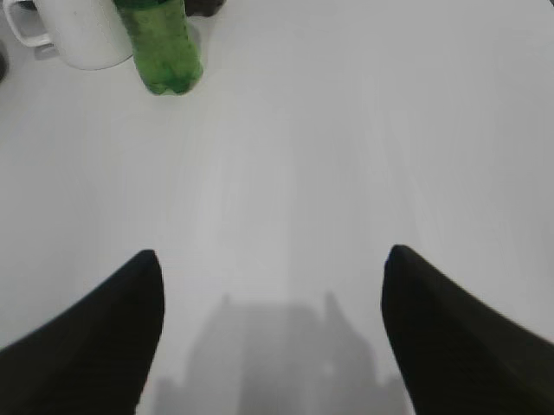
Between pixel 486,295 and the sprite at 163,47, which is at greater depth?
the sprite at 163,47
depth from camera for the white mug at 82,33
approx. 39.7 centimeters
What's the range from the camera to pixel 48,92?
approx. 41.2 centimeters
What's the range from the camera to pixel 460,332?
approx. 7.9 centimeters
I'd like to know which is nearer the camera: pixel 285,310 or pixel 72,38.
pixel 285,310
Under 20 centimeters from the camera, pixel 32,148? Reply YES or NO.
NO
